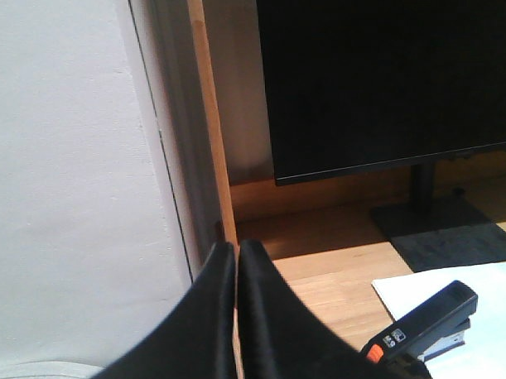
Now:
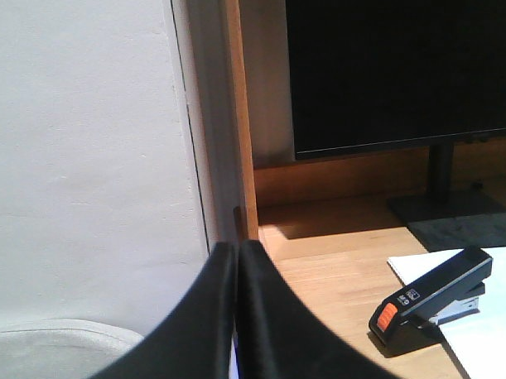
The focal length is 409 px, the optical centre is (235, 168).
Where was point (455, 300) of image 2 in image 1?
[441, 338]
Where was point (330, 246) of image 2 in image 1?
[313, 266]
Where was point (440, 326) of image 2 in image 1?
[427, 363]
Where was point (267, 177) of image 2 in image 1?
[247, 192]
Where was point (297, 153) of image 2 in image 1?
[277, 178]
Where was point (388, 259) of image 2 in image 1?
[373, 282]
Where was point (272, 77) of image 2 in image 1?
[249, 90]
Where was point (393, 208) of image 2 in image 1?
[377, 220]
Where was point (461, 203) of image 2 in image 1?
[444, 213]
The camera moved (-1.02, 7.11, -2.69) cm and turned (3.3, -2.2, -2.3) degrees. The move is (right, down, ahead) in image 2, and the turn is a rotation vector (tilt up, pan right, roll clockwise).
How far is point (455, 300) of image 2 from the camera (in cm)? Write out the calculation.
Same point in image 1: (441, 338)
Lens distortion: small
Corrected for the turn = (441, 338) rotated by (-3.3, 2.2, 2.3) degrees = (459, 379)
Shift in y = 379 - 300 = 79 px
Pixels from centre = 379 - 168 = 211 px
Depth = (focal length × move down - pixels from centre × move ahead) / shift = (409 × 7.11 - 211 × (-2.69)) / 79 = (2907.99 - (-567.59)) / 79 = 3475.58 / 79 = 44.0 cm
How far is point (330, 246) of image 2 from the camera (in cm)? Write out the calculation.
Same point in image 1: (313, 266)
Lens distortion: small
Corrected for the turn = (313, 266) rotated by (-3.3, 2.2, 2.3) degrees = (326, 296)
Shift in y = 296 - 246 = 50 px
Pixels from centre = 296 - 168 = 128 px
Depth = (focal length × move down - pixels from centre × move ahead) / shift = (409 × 7.11 - 128 × (-2.69)) / 50 = (2907.99 - (-344.32)) / 50 = 3252.31 / 50 = 65.0 cm
